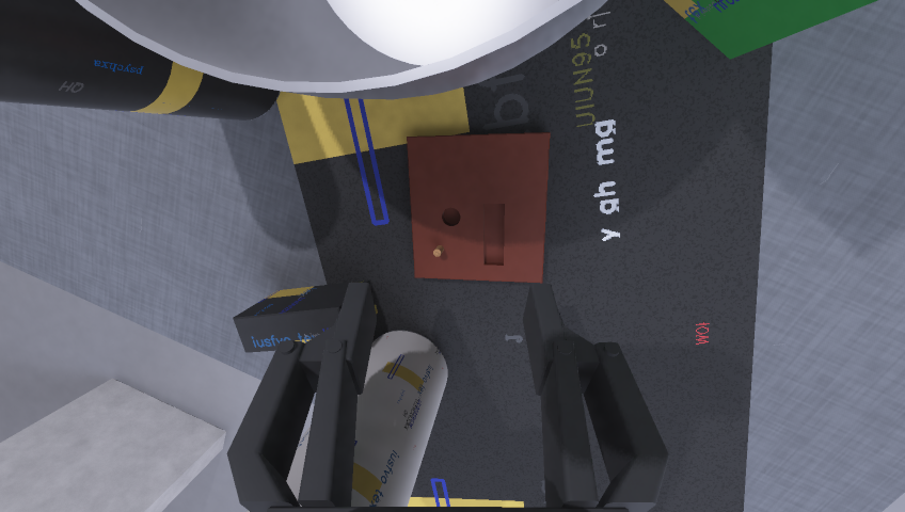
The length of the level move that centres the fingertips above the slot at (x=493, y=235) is 2 cm.
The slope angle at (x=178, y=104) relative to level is 90°.
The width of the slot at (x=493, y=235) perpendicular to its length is 1 cm.
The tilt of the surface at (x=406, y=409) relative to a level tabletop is 90°.
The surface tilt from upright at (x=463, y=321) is 90°.
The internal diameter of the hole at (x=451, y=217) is 1 cm.
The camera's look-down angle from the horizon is 70°.
